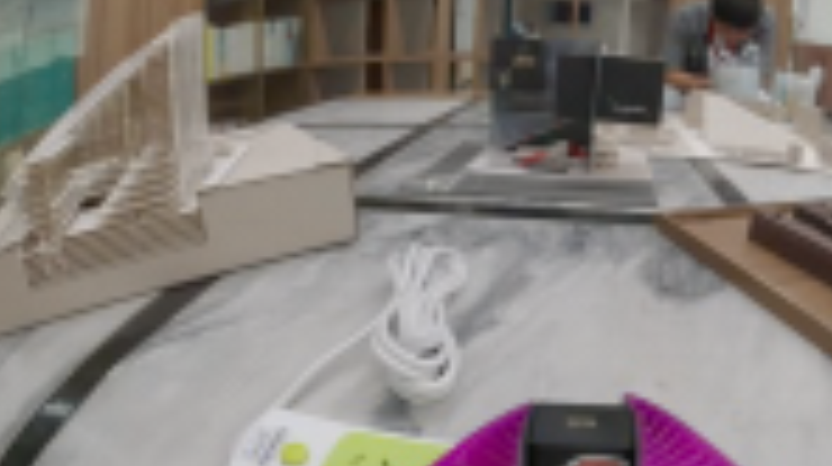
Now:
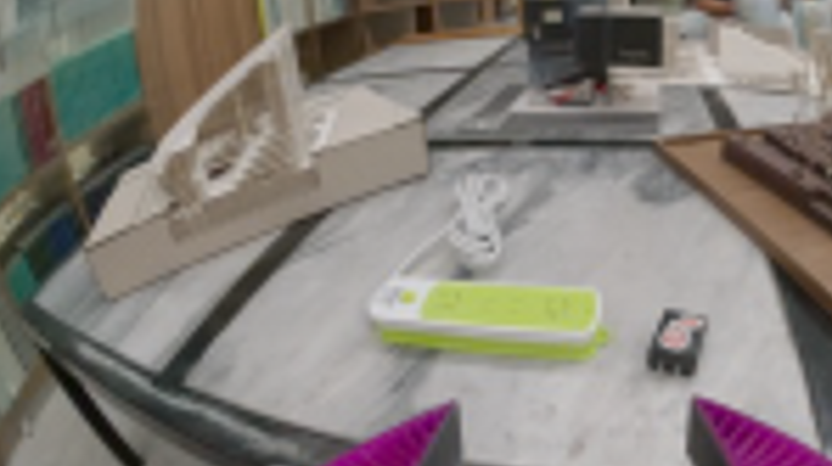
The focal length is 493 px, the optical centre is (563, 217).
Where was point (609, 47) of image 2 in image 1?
[599, 98]
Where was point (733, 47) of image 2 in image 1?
[720, 117]
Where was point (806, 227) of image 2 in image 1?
out of view
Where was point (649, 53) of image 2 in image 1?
[646, 108]
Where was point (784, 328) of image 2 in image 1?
out of view
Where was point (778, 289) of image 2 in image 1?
out of view
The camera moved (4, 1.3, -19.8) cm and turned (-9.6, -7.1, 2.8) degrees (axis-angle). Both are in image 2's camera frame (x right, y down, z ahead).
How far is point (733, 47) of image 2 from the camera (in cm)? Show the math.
Match in image 1: (720, 117)
Lens distortion: too large to triangulate
Estimated depth ≈ 122.6 cm
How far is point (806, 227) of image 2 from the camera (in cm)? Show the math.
Match in image 1: out of view, so can't triangulate
Estimated depth ≈ 52.5 cm
